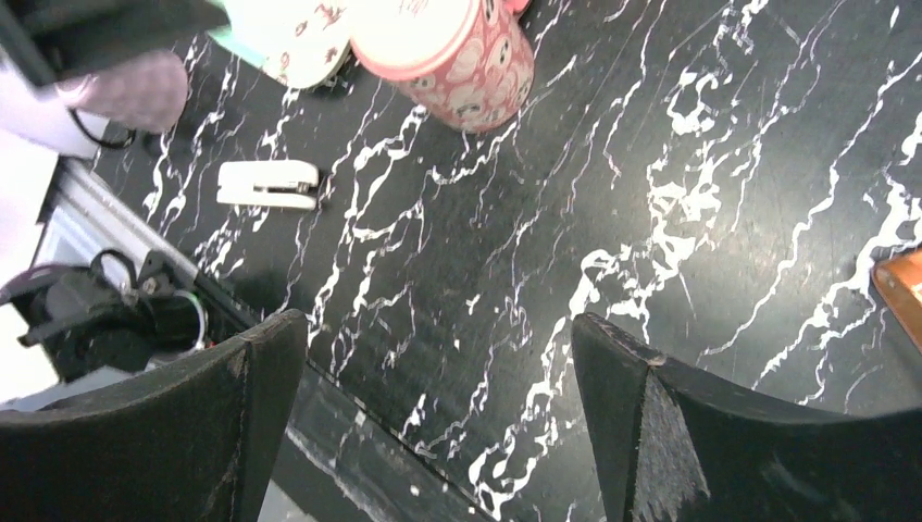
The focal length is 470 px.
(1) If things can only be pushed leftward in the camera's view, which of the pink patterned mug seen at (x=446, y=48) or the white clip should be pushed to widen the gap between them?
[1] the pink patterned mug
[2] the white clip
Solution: 2
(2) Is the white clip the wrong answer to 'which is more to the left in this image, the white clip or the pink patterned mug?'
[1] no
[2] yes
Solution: 1
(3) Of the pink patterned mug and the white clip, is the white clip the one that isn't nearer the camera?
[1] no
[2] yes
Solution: 2
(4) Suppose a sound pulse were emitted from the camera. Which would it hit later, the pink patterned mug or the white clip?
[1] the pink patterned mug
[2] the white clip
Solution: 2
